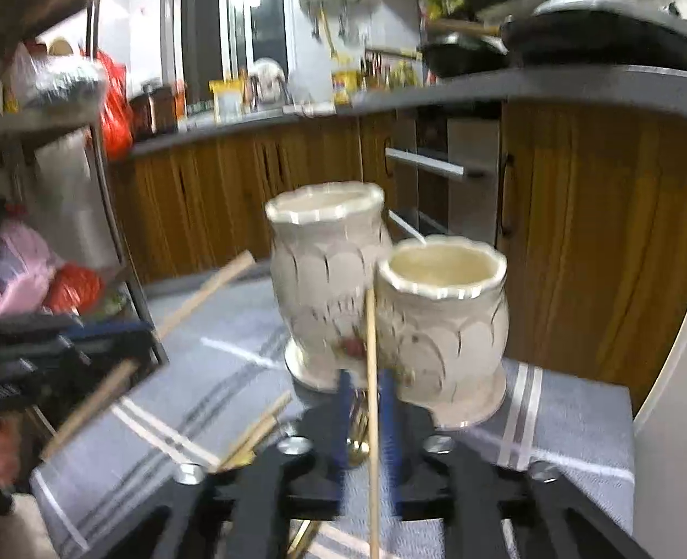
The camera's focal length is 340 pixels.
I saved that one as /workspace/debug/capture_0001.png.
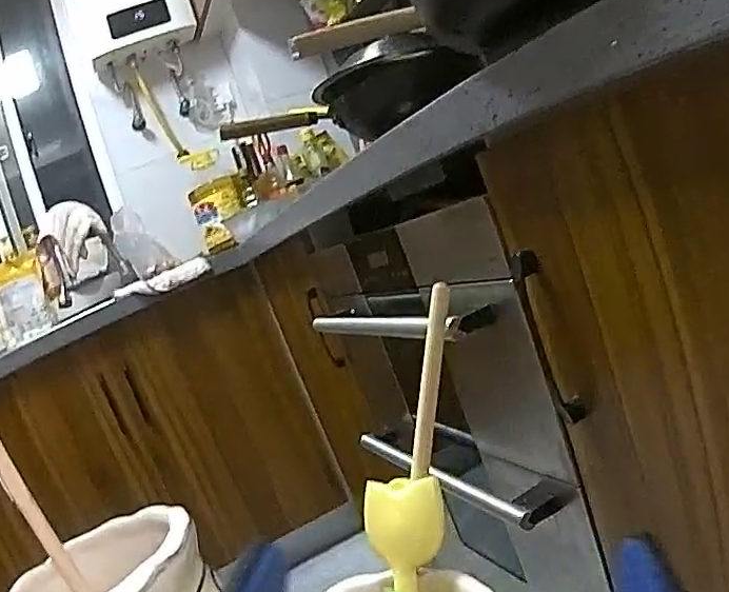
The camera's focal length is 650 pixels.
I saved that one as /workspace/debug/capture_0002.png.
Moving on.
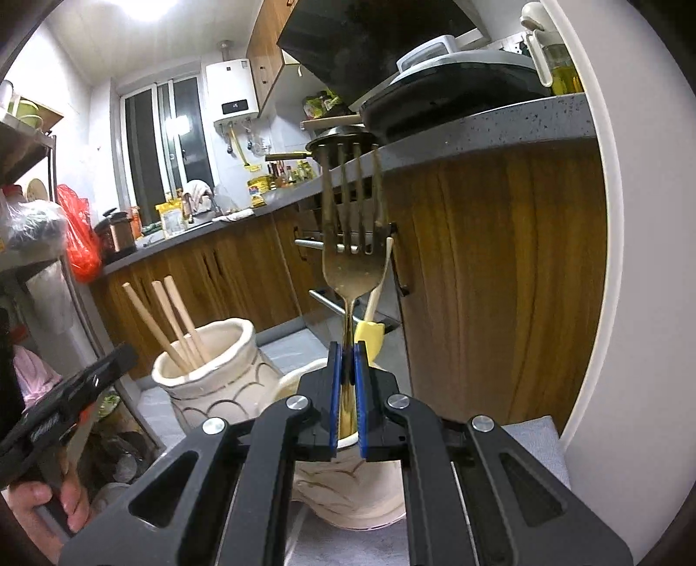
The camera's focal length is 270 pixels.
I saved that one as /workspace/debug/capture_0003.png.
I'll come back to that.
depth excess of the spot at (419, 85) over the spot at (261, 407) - 12.0 centimetres
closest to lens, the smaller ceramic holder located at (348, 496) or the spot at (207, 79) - the smaller ceramic holder located at (348, 496)
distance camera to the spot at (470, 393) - 45.4 centimetres
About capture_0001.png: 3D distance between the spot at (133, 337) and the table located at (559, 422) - 29.2 centimetres
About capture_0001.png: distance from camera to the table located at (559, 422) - 20.6 centimetres
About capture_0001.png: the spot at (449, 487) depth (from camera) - 6.2 centimetres
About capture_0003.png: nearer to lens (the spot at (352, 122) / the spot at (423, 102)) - the spot at (423, 102)
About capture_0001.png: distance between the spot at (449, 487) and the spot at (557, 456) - 19.1 centimetres
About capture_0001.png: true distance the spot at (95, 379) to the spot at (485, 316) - 21.4 centimetres
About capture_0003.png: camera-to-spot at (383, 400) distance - 8.3 centimetres
